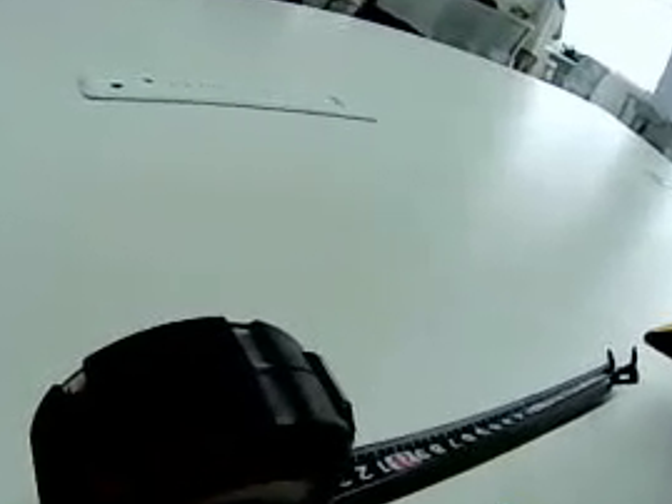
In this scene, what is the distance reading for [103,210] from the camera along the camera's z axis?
0.270m

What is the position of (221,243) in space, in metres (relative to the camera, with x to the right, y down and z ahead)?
(-0.063, -0.005, 0.284)

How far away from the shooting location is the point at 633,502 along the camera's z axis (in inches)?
9.34

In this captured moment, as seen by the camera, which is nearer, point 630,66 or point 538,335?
point 538,335

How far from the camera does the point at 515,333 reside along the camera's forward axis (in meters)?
0.321

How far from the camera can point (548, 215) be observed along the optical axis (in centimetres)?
51.7

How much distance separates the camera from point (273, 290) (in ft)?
0.875

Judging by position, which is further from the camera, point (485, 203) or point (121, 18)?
point (121, 18)

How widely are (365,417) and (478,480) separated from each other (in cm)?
6.1

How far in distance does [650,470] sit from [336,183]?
298 mm

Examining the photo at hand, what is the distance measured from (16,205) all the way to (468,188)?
15.10 inches

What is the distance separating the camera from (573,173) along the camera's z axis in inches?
28.12

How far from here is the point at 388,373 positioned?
25.0cm

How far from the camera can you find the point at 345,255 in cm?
31.7

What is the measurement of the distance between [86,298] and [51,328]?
24 millimetres

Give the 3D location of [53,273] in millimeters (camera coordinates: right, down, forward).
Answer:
(-130, 9, 219)

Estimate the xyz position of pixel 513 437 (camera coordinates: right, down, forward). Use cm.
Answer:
(9.1, 8.9, 24.0)

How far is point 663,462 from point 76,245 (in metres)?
0.376

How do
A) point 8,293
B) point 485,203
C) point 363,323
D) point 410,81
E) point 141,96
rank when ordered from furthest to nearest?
point 410,81 → point 485,203 → point 141,96 → point 363,323 → point 8,293

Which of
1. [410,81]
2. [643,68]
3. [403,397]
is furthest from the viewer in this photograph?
[643,68]

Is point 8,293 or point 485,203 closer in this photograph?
point 8,293

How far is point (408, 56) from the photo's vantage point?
0.934 meters

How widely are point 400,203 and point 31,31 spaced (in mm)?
438
